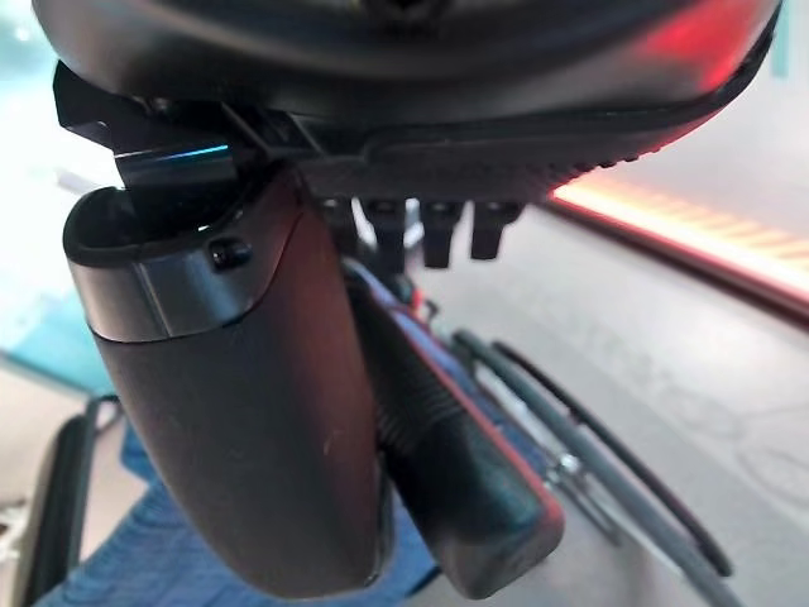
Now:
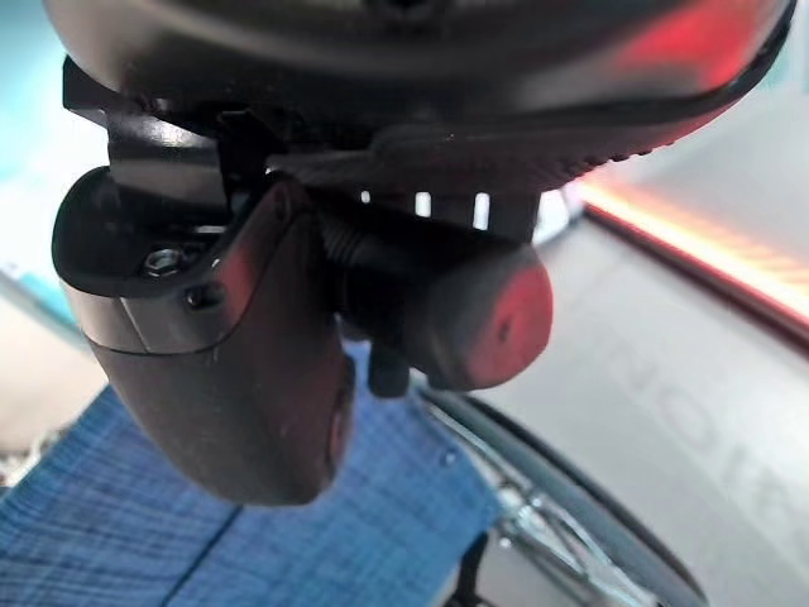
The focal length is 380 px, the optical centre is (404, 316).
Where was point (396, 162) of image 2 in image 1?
on the gripper
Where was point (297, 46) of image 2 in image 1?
on the gripper
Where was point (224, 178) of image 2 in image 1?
on the gripper
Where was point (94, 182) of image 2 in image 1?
on the gripper
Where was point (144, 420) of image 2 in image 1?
on the gripper
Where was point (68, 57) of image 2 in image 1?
on the gripper
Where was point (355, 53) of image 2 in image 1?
on the gripper
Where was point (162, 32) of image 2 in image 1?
on the gripper
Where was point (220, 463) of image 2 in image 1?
on the gripper
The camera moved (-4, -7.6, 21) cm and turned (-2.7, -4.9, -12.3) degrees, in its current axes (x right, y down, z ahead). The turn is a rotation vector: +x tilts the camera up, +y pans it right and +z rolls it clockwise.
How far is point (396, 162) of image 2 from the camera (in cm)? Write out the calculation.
In image 1: it moves with the camera, so can't triangulate
Estimated depth ≈ 6.2 cm
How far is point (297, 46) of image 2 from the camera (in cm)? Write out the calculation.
In image 1: it moves with the camera, so can't triangulate
Estimated depth ≈ 4.0 cm
